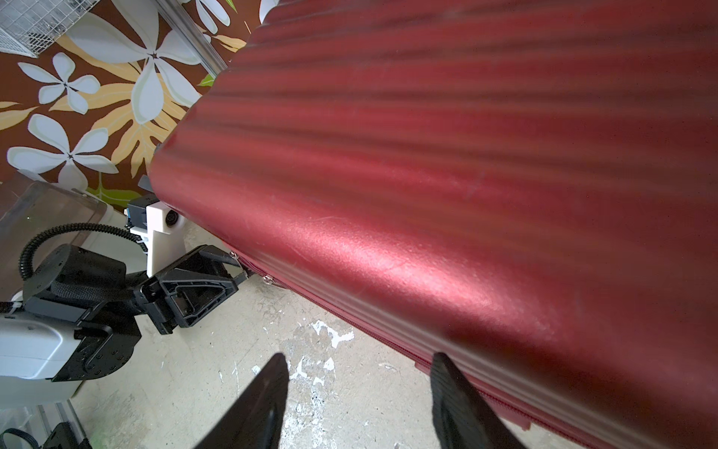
What distance along the pointing axis separates the jaws from the suitcase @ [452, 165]?
=> 34 mm
In this wrist-cam shot, is the suitcase right of the fingers? Answer yes or no.
=> Yes
Should the arm shift up or down, in the image from its camera, to be aimed at the suitcase?
=> Up
